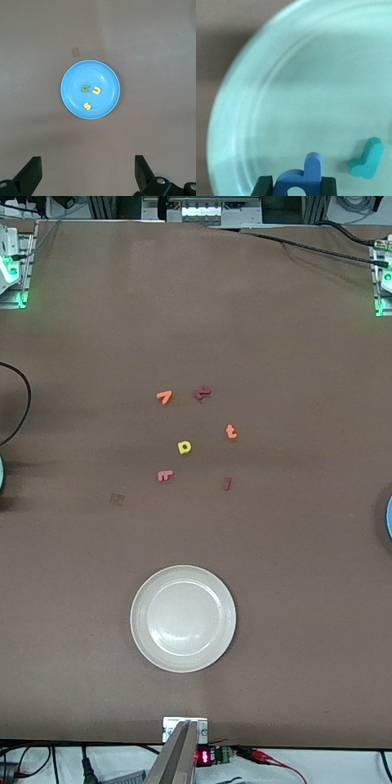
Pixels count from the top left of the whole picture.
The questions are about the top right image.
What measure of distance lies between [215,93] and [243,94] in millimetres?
26

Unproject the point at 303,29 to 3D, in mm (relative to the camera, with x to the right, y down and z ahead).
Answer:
(5, -36, 159)

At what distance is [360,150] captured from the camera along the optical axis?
0.189 metres

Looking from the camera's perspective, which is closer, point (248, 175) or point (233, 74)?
point (233, 74)

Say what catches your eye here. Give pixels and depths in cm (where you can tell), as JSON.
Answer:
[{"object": "blue d-shaped letter", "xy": [301, 190]}, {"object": "pale green plate", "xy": [325, 53], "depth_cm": 17.0}]

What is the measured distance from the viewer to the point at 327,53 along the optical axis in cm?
17.0

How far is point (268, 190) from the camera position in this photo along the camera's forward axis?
151 mm

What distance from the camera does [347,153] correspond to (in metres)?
0.190

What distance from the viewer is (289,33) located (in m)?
0.156

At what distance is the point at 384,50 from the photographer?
17.0 cm

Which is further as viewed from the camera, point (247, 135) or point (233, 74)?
point (247, 135)

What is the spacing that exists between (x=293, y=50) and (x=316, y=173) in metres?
0.066

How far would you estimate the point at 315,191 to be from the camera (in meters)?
0.151

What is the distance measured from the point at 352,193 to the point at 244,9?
0.433 ft

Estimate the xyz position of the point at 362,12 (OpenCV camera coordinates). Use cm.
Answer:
(3.7, -4.6, 16.0)

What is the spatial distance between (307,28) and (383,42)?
0.146 ft

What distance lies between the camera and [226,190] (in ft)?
0.582
